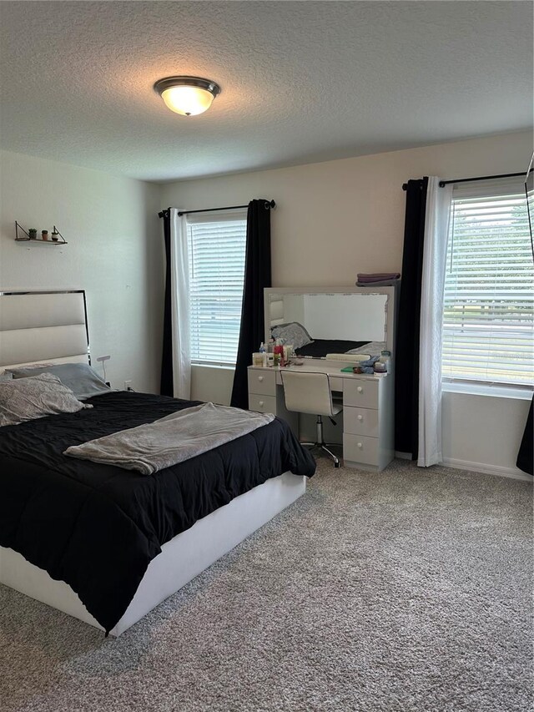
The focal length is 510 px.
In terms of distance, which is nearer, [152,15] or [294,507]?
[152,15]

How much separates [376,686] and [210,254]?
4.35 meters

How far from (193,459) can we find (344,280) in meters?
2.55

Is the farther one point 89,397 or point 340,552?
point 89,397

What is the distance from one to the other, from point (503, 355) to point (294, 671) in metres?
2.92

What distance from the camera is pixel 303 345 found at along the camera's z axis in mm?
4895

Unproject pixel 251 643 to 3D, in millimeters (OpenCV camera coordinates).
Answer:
(-69, 1275, 2266)

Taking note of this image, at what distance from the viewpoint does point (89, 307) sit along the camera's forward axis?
4957mm

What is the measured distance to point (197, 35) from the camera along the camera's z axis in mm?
2273

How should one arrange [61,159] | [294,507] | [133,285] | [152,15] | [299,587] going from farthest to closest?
[133,285] > [61,159] > [294,507] > [299,587] > [152,15]

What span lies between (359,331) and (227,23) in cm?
283

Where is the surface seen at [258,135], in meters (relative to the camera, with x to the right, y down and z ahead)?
(-0.07, -1.65, 3.82)

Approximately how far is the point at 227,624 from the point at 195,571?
1.46 ft

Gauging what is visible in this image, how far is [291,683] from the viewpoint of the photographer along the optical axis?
203cm

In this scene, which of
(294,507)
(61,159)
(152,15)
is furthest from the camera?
(61,159)

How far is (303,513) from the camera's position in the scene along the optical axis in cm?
350

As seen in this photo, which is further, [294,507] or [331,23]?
[294,507]

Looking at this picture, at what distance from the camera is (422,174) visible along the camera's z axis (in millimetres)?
4230

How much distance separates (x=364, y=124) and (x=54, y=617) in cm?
355

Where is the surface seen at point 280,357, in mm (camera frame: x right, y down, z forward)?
(130, 16, 4816)

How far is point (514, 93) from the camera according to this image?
3004mm

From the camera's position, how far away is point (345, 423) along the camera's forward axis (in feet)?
13.9

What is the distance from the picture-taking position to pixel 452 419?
4.27 m
